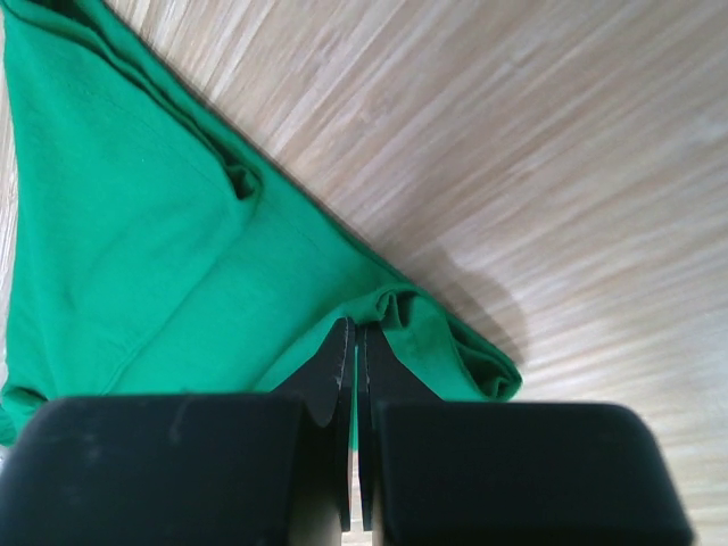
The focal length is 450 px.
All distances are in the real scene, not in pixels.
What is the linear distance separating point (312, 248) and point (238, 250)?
38mm

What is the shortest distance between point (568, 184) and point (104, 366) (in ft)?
1.07

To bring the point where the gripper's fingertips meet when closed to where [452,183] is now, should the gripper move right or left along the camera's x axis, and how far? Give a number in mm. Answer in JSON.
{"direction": "right", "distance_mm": 30}

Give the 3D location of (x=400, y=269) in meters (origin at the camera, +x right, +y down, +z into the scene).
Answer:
(0.013, -0.001, 0.165)

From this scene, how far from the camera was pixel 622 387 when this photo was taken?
6.12 inches

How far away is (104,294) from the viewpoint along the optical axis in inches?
10.01

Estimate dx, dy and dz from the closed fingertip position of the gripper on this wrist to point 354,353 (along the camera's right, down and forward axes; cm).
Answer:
(0.0, 0.2, -3.9)

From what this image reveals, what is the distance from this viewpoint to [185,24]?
143 mm

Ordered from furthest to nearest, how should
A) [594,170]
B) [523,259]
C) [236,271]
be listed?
[236,271]
[523,259]
[594,170]

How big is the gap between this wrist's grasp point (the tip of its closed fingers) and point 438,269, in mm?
36

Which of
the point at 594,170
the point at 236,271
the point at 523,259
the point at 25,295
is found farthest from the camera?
the point at 25,295

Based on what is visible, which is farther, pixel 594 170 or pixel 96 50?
pixel 96 50

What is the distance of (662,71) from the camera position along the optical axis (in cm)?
10.1

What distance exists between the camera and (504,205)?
13.5 centimetres

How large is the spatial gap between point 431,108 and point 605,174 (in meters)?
0.05

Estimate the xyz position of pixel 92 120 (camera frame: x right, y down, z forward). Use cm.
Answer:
(-10.4, -5.8, 16.8)

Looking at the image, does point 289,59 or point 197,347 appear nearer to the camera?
point 289,59

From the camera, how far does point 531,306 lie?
0.497 feet

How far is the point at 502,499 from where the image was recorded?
30 mm

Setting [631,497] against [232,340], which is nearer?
[631,497]

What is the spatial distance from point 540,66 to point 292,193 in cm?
8.9

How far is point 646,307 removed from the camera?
13.5cm

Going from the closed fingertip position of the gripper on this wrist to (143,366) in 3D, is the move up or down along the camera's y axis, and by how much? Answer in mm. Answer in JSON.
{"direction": "down", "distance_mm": 46}

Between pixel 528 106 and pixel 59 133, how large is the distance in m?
0.18

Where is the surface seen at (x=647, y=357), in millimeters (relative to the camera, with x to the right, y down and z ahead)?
(93, 28, 145)

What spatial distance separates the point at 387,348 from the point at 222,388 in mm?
196

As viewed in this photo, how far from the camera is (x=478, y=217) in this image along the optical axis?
0.14 metres
